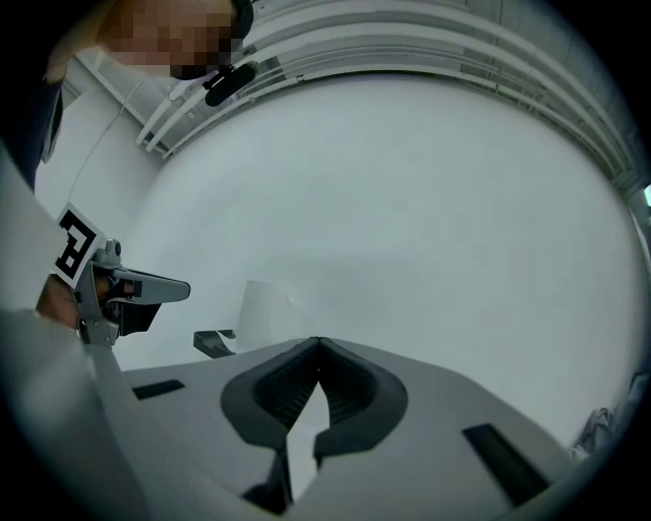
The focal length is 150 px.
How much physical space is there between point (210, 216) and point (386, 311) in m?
0.531

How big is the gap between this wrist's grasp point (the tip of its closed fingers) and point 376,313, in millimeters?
156

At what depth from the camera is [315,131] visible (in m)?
0.423

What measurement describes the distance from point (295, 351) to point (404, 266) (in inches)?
8.73

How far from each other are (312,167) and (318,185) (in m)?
0.074

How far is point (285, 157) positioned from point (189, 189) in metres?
0.498

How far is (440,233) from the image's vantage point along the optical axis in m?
0.243

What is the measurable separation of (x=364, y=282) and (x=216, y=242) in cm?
38.0

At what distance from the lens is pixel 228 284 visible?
0.308 meters

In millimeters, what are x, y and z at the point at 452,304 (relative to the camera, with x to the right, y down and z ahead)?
(208, 73, 207)

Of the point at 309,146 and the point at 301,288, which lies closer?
the point at 301,288

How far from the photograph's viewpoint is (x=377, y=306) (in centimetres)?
23.5

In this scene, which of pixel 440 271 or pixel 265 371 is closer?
pixel 265 371

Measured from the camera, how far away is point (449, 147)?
0.300 meters

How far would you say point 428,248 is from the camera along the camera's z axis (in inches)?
9.48

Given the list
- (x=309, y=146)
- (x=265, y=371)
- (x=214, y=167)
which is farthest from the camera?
(x=214, y=167)

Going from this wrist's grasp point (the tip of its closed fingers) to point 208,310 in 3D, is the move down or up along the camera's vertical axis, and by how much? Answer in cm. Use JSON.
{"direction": "down", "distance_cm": 6.4}

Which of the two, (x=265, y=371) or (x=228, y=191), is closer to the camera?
(x=265, y=371)

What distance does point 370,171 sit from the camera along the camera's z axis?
31.5cm

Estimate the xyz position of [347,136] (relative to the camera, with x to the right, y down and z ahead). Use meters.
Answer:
(0.063, -0.365, 0.379)

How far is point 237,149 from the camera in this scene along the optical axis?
52.1 cm

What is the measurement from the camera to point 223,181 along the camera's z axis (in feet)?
1.464

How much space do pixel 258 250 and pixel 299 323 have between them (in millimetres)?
174

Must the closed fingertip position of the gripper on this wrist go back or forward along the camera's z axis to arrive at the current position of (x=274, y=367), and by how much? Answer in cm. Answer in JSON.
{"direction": "back", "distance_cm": 4.1}

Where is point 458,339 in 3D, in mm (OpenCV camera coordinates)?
(215, 128, 188)

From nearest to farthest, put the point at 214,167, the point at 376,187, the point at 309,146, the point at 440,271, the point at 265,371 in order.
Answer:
the point at 265,371
the point at 440,271
the point at 376,187
the point at 309,146
the point at 214,167

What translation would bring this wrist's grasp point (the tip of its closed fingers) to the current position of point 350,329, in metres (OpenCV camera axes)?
(0.046, 0.057, 0.127)
